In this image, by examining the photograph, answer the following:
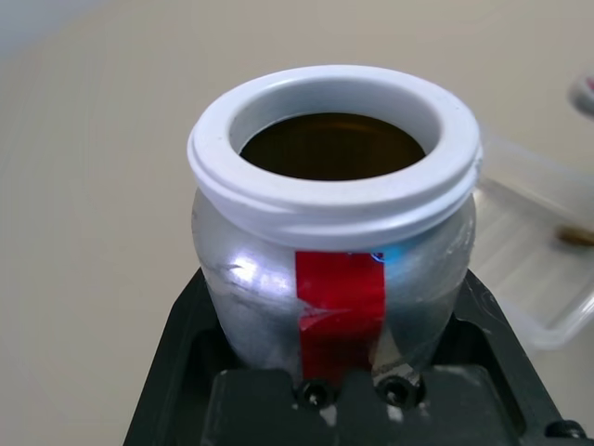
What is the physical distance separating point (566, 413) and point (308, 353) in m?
0.157

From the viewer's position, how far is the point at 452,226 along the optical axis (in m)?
0.067

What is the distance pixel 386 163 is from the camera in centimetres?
8.5

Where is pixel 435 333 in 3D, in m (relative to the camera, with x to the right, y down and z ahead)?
(0.028, 0.023, 0.076)

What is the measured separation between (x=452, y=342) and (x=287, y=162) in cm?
5.7

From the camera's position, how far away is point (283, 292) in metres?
0.063

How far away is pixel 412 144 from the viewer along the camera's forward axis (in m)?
0.080

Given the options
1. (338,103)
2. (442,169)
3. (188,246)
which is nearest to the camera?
(442,169)

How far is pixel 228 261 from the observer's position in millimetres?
67

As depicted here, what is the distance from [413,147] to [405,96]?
1.1cm

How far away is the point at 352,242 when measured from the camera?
0.059 metres

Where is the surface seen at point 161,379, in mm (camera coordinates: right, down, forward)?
(-27, 30, 70)

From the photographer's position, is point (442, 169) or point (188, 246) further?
point (188, 246)

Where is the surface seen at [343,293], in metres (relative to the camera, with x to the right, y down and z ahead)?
(0.007, 0.012, 0.062)

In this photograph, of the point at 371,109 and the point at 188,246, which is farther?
the point at 188,246

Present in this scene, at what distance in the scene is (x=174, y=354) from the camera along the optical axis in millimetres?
75

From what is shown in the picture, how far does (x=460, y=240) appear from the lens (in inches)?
2.70

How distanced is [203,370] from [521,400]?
6.2 centimetres

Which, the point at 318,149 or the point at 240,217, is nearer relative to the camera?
the point at 240,217

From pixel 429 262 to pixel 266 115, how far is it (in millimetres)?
46

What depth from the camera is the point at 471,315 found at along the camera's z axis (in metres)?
0.081

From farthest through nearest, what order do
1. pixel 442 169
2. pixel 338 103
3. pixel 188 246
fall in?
pixel 188 246 > pixel 338 103 > pixel 442 169
